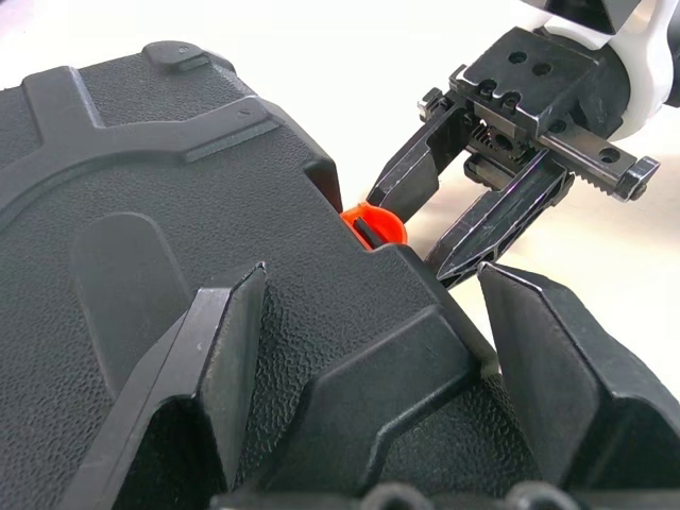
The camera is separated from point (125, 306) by 105 mm.
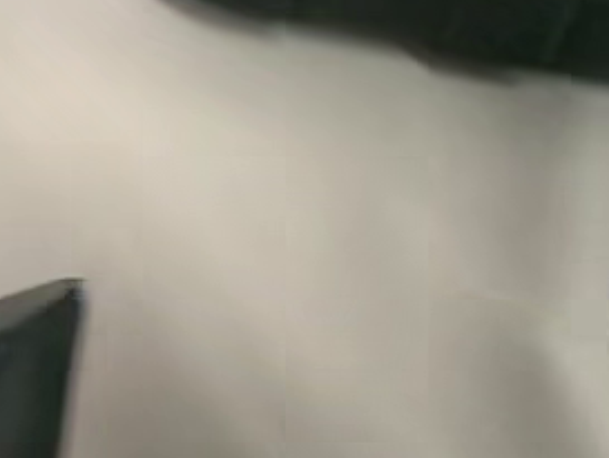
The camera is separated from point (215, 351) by 117 mm.
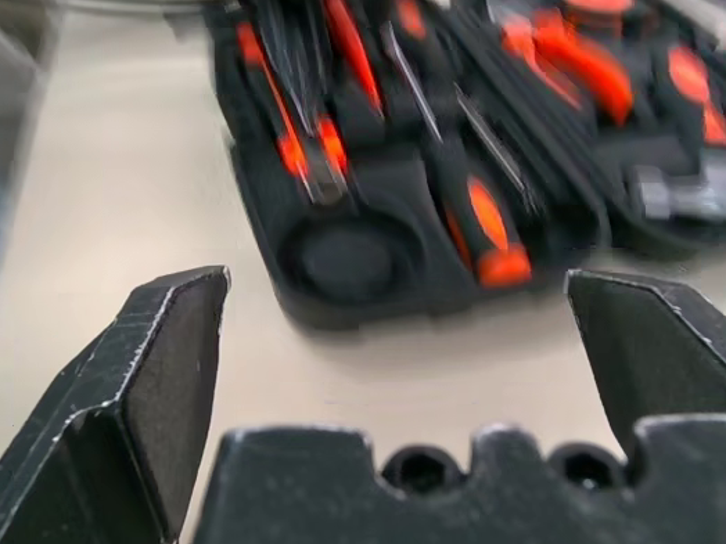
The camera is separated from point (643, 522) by 44 mm.
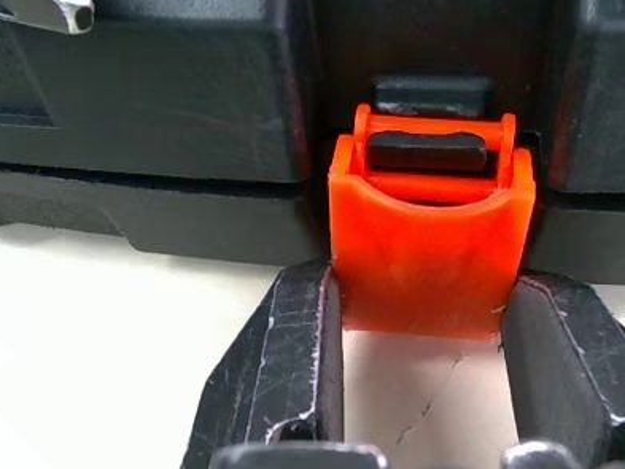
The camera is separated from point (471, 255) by 84 mm.
